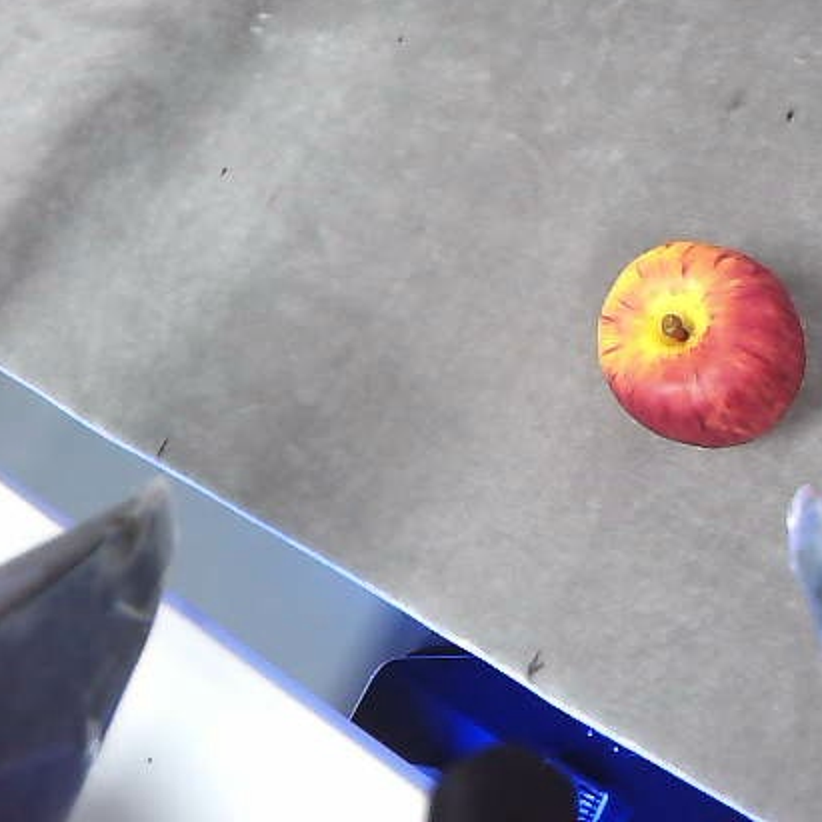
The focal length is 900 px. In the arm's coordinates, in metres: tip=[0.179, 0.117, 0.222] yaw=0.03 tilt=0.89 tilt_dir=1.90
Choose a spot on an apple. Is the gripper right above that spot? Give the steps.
Apple: pixel (703, 345)
Spot straight below the gripper: (697, 680)
Offset right in the picture: about 0.021 m
Offset up in the picture: about 0.095 m
Picture right, in the arm's axes = (cos(yaw), sin(yaw)) = (cos(0.03), sin(0.03)) = (1.000, 0.030)
Picture up, in the arm's axes = (-sin(yaw), cos(yaw)) = (-0.030, 1.000)
Move = offset right * picture right + offset up * picture up = 0.021 * (1.000, 0.030) + 0.095 * (-0.030, 1.000) = (0.018, 0.096) m
Target = tip + move = (0.179, 0.117) + (0.018, 0.096) = (0.197, 0.213) m
Distance to move = sqrt(0.018^2 + 0.096^2) = 0.098 m
Lined up (within 0.02 m)? 0.098 >= 0.02, so no
